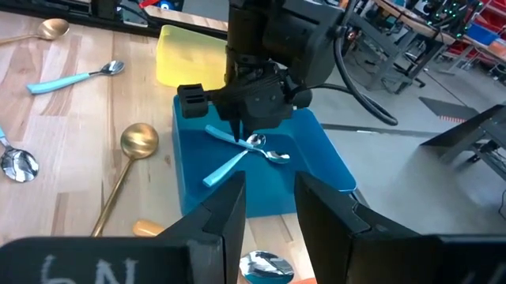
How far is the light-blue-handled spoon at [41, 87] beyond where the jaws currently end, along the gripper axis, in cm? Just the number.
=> 27.5
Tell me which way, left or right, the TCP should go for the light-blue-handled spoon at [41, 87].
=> left
